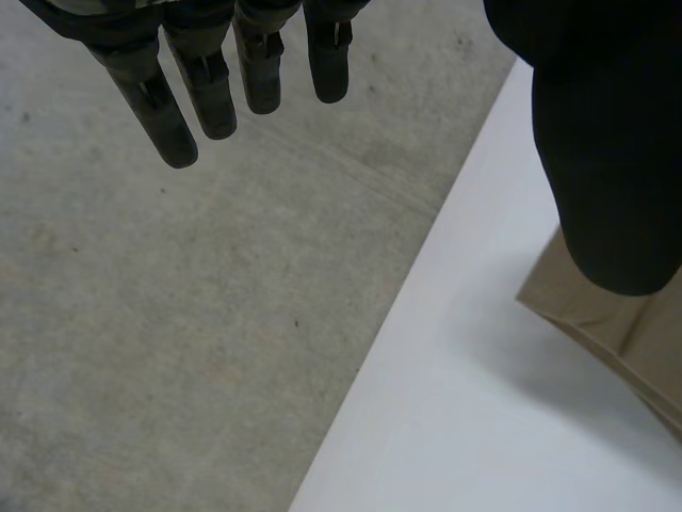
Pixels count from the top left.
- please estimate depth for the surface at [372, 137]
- 53.0 cm.
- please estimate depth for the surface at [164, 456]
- 51.1 cm.
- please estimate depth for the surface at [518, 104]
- 46.4 cm.
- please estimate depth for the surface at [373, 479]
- 35.3 cm.
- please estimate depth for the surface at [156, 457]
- 51.0 cm.
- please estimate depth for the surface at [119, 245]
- 49.5 cm.
